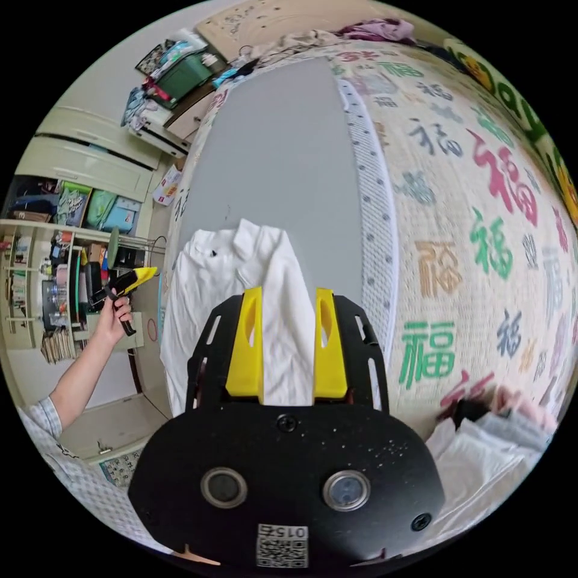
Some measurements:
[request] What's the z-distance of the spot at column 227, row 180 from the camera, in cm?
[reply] About 36.0 cm
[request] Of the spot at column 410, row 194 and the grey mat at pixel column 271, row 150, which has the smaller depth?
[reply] The spot at column 410, row 194
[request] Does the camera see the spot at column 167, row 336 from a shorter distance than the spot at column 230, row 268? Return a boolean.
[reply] False
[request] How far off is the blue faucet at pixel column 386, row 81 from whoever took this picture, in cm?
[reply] I can't find the blue faucet in this picture.
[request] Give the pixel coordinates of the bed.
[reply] column 427, row 198
